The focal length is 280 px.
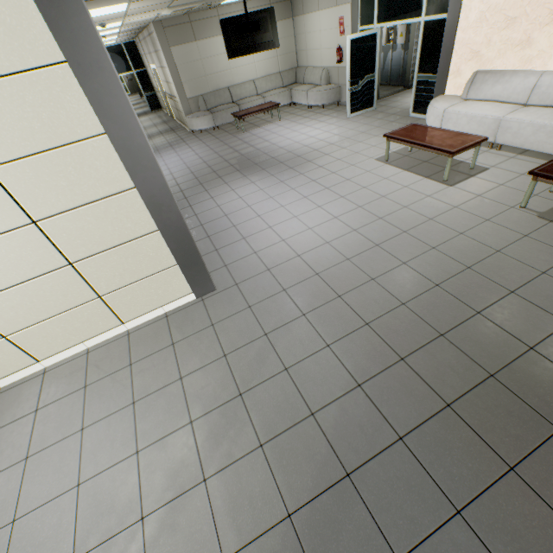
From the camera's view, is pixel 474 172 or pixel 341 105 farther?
pixel 341 105

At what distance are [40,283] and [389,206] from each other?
480cm

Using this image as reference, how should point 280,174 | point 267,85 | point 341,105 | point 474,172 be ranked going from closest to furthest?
point 474,172 < point 280,174 < point 341,105 < point 267,85

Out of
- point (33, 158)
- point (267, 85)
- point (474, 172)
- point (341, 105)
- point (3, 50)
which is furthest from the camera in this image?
point (267, 85)

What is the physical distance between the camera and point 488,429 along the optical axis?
2111mm

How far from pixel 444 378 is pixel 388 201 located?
3167mm

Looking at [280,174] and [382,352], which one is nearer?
[382,352]

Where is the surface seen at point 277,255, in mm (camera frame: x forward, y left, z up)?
(4168, -20, 319)

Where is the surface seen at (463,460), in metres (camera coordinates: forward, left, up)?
(2.00, -1.35, -1.33)

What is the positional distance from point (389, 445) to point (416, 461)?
20 cm

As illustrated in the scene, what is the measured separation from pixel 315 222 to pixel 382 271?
1558 mm

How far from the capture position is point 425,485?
1939 millimetres

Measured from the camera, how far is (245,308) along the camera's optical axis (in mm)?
3490

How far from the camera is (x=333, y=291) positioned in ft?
11.2

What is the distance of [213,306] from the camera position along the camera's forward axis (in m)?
3.61

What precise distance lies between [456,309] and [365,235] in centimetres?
165

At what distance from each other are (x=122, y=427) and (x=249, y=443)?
50.3 inches

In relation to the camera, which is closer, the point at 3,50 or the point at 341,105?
the point at 3,50

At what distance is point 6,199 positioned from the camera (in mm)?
2350

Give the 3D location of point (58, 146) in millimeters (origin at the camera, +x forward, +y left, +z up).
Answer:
(2311, 1823, 1087)

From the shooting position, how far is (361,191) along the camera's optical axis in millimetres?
5133

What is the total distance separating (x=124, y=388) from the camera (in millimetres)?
2947

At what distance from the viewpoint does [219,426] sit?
97.7 inches
